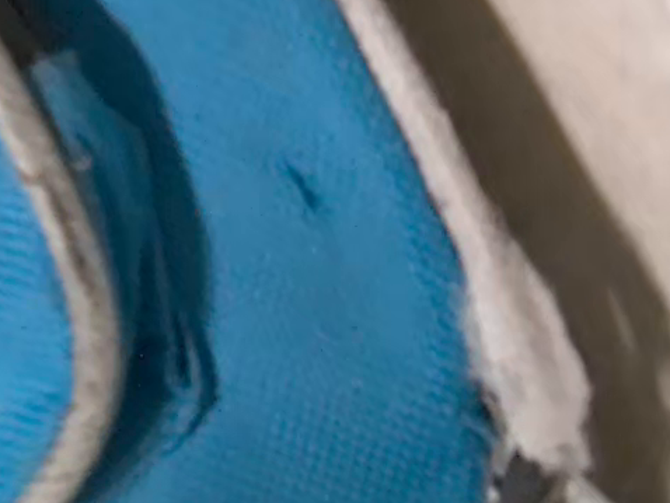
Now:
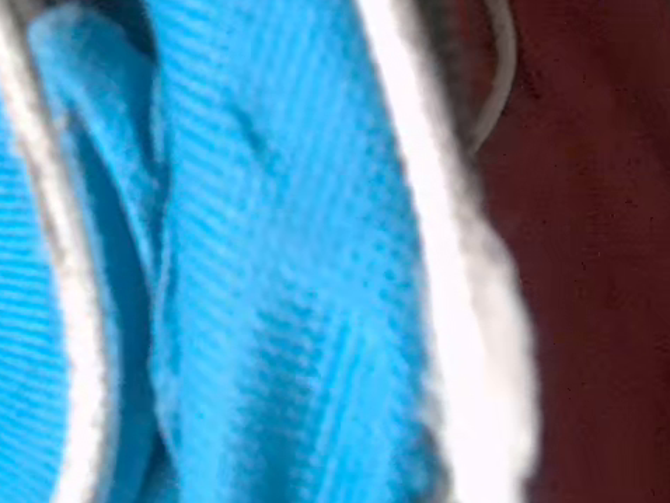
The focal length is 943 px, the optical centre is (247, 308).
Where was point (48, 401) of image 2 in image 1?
moved
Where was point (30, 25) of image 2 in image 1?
moved
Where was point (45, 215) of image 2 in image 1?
moved
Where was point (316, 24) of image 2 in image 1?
moved
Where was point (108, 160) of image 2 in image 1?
moved
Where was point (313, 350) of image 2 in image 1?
moved
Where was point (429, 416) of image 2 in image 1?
moved
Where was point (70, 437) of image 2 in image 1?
moved
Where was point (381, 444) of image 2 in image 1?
moved
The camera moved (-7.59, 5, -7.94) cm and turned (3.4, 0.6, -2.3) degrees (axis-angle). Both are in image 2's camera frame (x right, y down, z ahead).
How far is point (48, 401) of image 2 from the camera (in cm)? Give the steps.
Same point in image 1: it moved, so can't triangulate
Depth ~ 10.0 cm
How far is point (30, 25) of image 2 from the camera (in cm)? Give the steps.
Same point in image 1: it moved, so can't triangulate
Depth ~ 8.9 cm
